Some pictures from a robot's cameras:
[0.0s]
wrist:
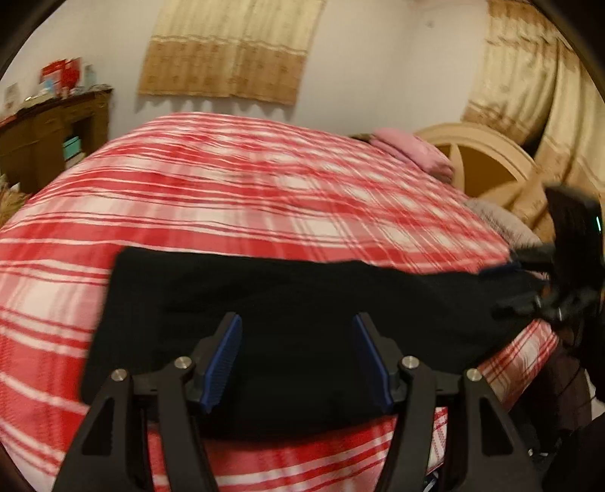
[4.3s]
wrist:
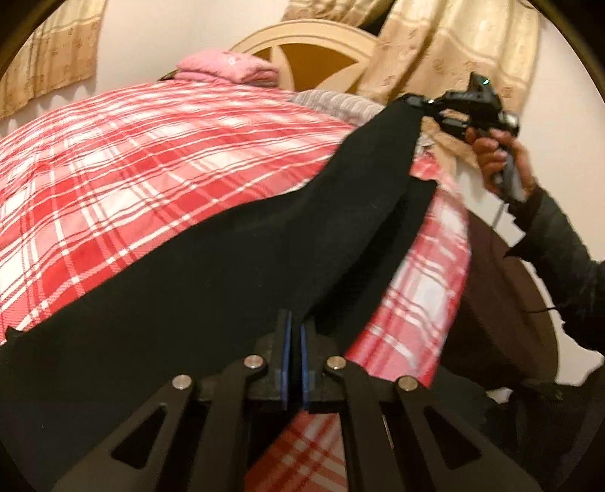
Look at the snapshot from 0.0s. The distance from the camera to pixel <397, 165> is 1.10 meters.
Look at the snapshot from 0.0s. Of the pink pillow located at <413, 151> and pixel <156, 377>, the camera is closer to pixel <156, 377>.
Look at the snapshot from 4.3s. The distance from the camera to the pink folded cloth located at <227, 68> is 0.88 meters.
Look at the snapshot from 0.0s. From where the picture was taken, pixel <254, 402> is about 0.12 meters away.
